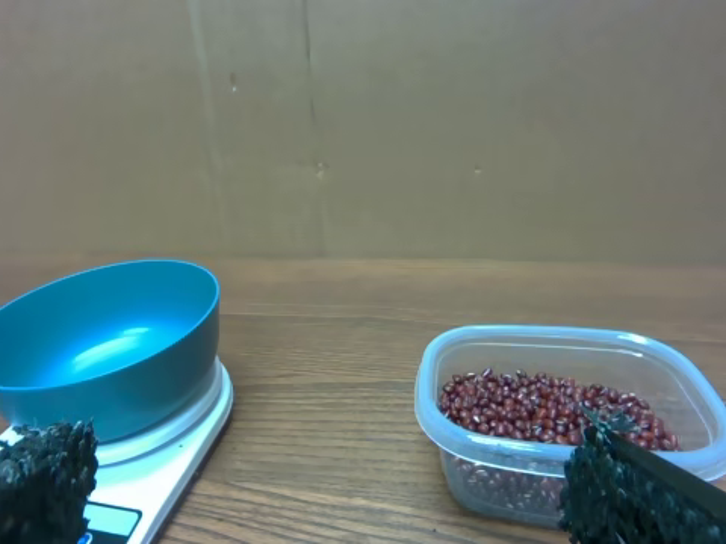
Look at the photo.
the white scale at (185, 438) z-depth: 32.8 centimetres.
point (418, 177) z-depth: 59.7 centimetres.
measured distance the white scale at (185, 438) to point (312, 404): 10.2 centimetres.
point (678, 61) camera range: 50.4 centimetres.
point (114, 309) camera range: 40.4 centimetres.
